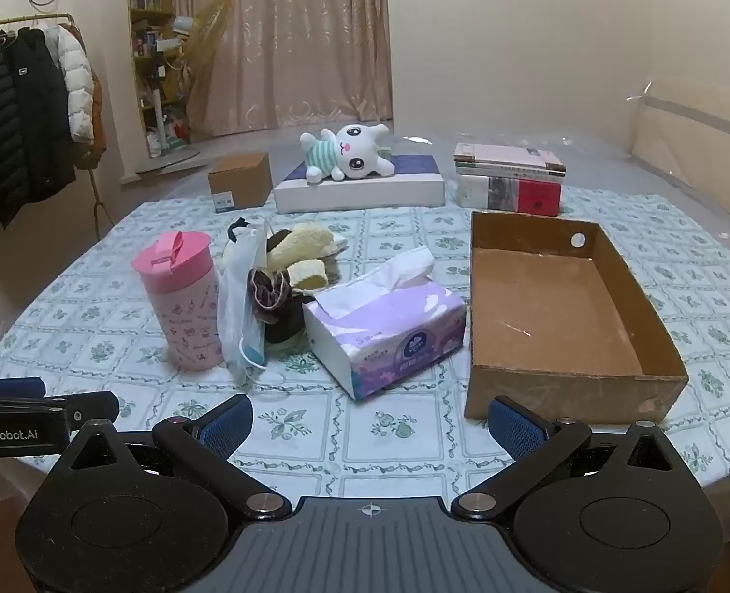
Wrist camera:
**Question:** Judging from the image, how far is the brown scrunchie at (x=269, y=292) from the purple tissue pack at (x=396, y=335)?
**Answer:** 5.4 inches

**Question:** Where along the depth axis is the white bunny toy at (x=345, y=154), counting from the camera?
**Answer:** 27.4 inches

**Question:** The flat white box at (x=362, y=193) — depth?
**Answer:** 28.3 inches

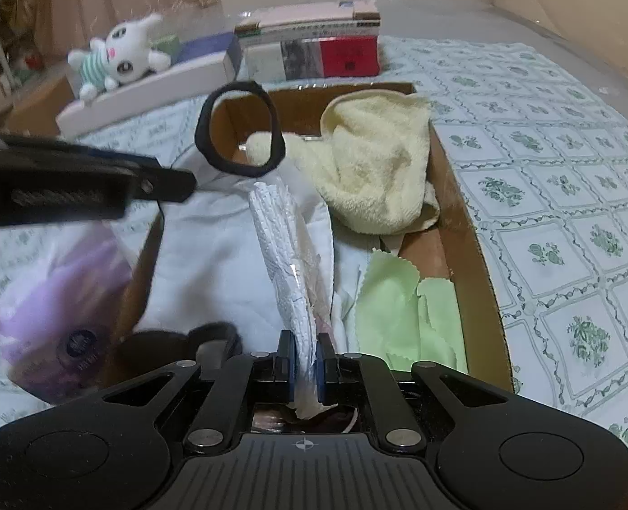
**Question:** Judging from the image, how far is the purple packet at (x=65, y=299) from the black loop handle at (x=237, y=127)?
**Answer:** 10.5 inches

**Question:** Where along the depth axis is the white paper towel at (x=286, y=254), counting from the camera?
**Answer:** 5.5 inches

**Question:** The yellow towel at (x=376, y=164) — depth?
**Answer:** 9.6 inches

